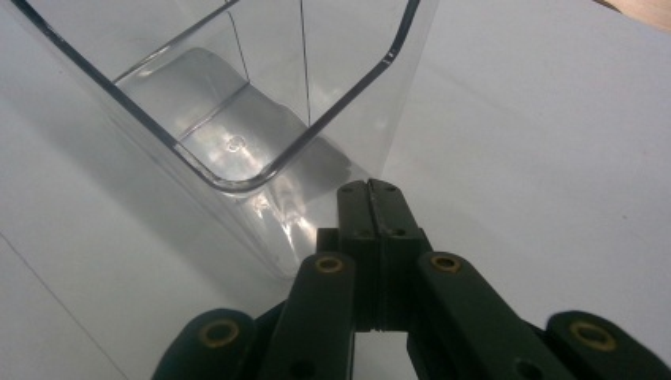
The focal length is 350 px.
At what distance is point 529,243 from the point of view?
5.70 inches

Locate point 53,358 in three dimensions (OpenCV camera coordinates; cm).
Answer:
(-10.1, 6.1, 12.3)

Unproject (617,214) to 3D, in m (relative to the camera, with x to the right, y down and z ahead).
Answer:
(0.125, 0.011, 0.150)

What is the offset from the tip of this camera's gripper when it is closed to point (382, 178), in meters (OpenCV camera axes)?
(0.012, -0.012, 0.041)

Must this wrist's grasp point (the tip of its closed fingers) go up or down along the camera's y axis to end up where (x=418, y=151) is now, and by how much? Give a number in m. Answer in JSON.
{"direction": "up", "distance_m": 0.025}

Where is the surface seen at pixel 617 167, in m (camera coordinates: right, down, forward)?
(0.133, -0.011, 0.160)

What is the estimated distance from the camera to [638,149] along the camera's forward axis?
16.4 cm

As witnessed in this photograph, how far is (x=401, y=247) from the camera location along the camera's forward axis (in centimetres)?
7.7

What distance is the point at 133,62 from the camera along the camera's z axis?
180 millimetres

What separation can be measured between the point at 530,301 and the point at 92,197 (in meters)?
0.188

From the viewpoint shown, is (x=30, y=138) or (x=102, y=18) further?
(x=102, y=18)

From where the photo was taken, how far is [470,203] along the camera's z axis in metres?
0.152

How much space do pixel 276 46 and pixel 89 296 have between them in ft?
0.481

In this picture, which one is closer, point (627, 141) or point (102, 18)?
point (627, 141)

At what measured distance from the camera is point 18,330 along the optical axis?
0.126 m

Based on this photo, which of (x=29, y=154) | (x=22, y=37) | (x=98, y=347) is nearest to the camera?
(x=98, y=347)

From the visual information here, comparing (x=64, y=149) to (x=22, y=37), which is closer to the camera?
(x=64, y=149)

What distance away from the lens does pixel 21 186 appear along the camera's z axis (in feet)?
0.491

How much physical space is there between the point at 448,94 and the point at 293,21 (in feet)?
0.317

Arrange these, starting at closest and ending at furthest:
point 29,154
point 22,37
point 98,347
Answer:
point 98,347 < point 29,154 < point 22,37

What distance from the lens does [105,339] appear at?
0.126 m

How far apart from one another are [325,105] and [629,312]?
15.6 cm

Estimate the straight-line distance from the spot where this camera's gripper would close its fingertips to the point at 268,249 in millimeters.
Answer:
41

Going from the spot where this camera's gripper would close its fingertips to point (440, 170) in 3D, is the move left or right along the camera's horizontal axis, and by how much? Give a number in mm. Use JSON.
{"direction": "right", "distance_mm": 40}

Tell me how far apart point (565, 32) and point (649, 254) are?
0.130 meters

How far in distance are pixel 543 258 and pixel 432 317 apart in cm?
10.5

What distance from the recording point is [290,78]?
18.1 cm
